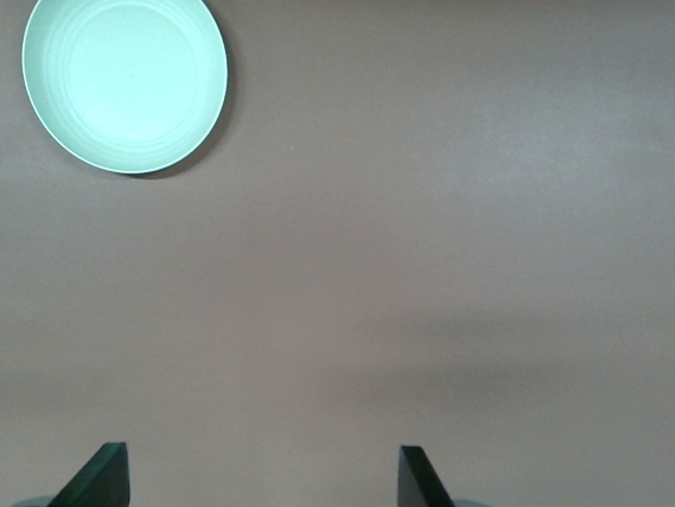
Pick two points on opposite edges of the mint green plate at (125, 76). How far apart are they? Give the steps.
Physical span ≈ 22.3 cm
Opposite edges: (26, 86), (225, 86)
Span in pixels = 225 − 26 = 199 px
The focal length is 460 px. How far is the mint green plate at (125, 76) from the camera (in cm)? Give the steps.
Distance from the camera = focal length × physical span / span in pixels = 460 × 22.3 / 199 = 51.5 cm
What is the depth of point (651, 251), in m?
0.592
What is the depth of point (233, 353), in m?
0.596
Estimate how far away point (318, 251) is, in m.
0.578
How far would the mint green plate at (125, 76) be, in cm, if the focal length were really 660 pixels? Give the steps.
Distance from the camera = focal length × physical span / span in pixels = 660 × 22.3 / 199 = 74.0 cm
